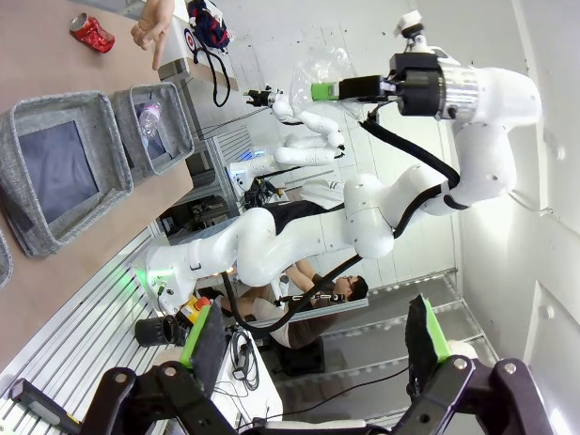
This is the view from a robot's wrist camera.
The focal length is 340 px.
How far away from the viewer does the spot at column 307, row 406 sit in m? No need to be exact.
2.8 metres
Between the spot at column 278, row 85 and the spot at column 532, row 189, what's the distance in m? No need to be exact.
2.6 metres
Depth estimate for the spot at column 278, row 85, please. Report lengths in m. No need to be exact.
3.4 metres
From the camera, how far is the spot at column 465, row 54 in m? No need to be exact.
2.3 metres
